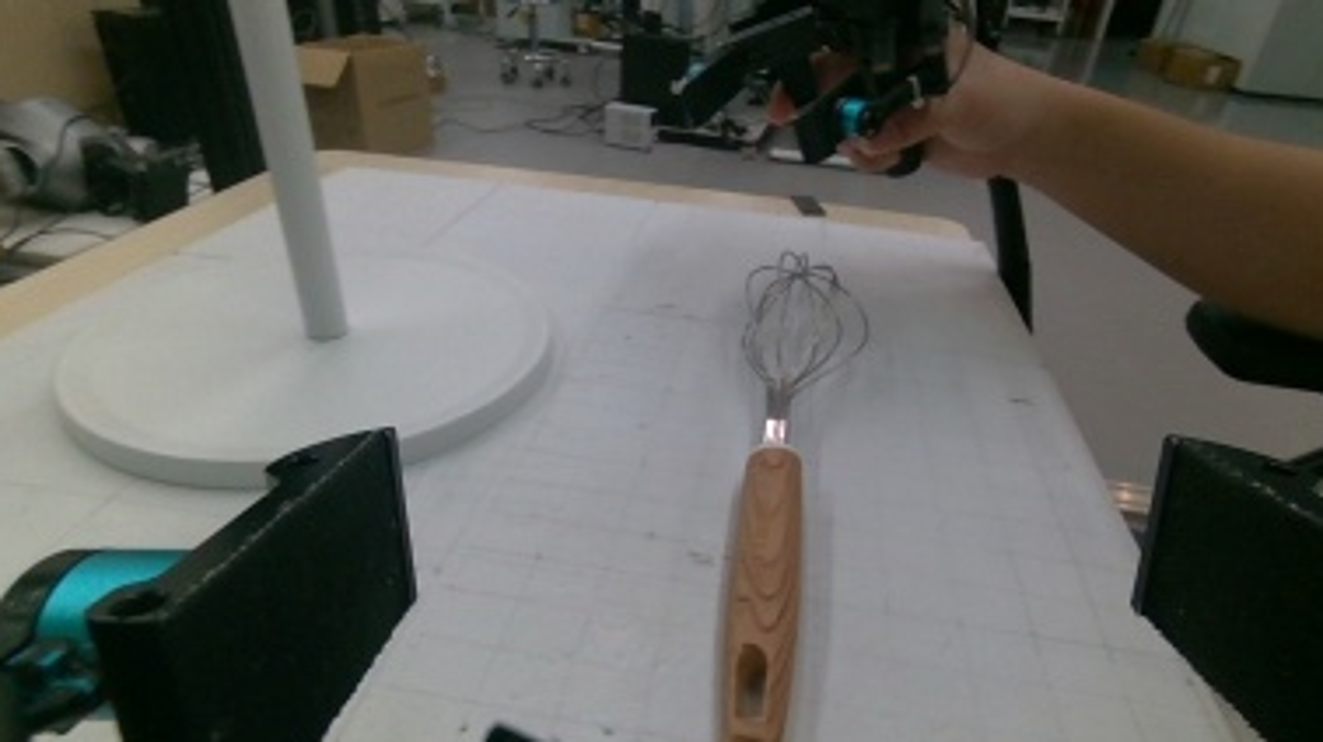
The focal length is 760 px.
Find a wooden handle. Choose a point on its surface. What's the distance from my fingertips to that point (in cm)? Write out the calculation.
Where the fingertips would meet: pixel (761, 470), depth ~ 11.4 cm
Wooden handle: pixel (761, 645), depth ~ 21.7 cm
Forward = object depth - fingertip depth = 21.7 - 11.4 = 10.3 cm
Right of the fingertips ~ 0.9 cm
Down from the fingertips ~ 5.7 cm
Total distance = sqrt(forward**2 + right**2 + down**2) = sqrt(10.3**2 + 0.9**2 + 5.7**2) = 11.8 cm
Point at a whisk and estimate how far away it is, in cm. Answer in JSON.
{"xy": [806, 330], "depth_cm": 42.6}
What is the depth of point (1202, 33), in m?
3.68
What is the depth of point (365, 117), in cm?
243.2
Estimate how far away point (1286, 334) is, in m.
0.43
